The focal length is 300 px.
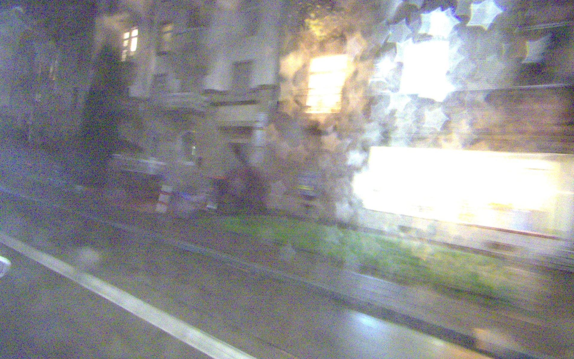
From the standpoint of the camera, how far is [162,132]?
19.2 metres

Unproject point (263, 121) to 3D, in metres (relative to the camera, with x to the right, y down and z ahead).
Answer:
(-1.21, -3.07, 14.34)

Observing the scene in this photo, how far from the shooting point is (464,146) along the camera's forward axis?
997cm

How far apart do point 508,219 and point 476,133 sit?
478 cm

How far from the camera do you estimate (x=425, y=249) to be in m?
7.54

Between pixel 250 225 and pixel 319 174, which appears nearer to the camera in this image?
pixel 250 225

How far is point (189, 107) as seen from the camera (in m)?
17.2

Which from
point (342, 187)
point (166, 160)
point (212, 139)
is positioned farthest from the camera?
point (166, 160)

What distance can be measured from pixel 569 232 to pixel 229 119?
14236 mm

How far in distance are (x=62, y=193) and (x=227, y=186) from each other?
625 cm

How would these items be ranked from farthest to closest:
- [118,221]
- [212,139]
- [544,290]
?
[212,139] > [118,221] > [544,290]

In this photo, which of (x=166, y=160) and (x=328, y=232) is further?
(x=166, y=160)

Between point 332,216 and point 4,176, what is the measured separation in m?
15.9

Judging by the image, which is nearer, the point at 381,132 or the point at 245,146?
the point at 381,132

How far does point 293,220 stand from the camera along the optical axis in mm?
10179

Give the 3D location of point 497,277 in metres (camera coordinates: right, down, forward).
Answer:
(3.98, 1.66, 5.62)

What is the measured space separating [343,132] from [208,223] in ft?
22.7

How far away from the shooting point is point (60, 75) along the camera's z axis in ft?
89.5

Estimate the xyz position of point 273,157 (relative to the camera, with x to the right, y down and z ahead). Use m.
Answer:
(-0.70, -1.38, 14.23)

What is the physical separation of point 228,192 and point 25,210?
6.08 meters

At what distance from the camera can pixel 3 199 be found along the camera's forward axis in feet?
29.1

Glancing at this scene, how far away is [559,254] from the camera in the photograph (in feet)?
27.8

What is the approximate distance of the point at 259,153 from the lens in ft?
47.2
